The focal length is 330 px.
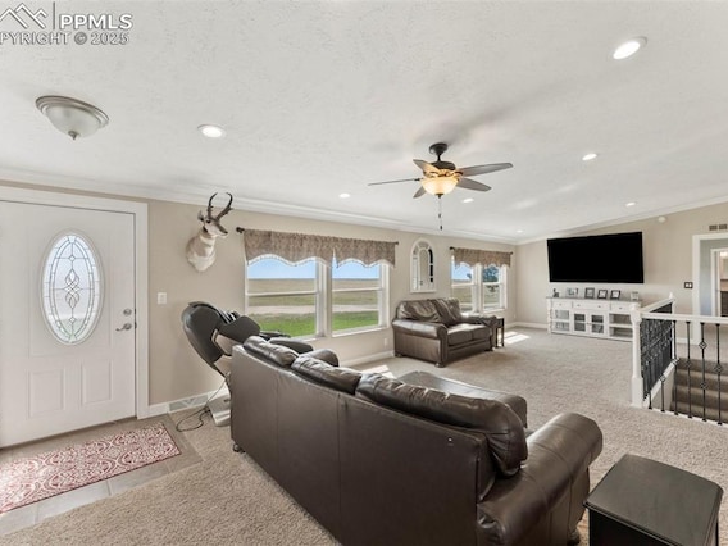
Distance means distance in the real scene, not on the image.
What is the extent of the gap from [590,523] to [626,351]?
5908 millimetres

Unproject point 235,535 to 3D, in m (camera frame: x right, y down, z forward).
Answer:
(-0.70, 1.45, 1.87)

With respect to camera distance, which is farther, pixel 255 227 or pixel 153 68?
pixel 255 227

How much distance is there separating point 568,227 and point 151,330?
26.3ft

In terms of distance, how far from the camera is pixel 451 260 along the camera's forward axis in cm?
696

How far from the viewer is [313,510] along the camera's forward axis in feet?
6.16

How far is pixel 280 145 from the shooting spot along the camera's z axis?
2753 mm

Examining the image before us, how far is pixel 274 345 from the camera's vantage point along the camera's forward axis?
7.95 ft

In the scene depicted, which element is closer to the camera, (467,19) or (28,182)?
(467,19)

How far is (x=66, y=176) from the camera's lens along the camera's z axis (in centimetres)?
312

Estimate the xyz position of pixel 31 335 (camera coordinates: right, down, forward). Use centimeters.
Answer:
(-288, 54, 305)

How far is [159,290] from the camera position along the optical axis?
143 inches

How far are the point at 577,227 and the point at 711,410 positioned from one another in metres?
4.54

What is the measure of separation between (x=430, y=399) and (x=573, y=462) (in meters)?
0.73

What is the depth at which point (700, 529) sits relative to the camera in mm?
1016

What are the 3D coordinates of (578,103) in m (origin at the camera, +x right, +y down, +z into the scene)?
(1.59, -1.25, 2.35)

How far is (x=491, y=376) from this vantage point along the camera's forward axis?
14.9 feet

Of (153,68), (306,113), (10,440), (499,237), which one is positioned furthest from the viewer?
(499,237)

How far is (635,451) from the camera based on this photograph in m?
2.49

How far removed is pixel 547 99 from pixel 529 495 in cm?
241

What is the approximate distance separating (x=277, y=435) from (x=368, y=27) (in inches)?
92.6

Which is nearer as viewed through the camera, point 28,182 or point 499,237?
point 28,182

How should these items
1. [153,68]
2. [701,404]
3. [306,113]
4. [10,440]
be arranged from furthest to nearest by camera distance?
[701,404], [10,440], [306,113], [153,68]
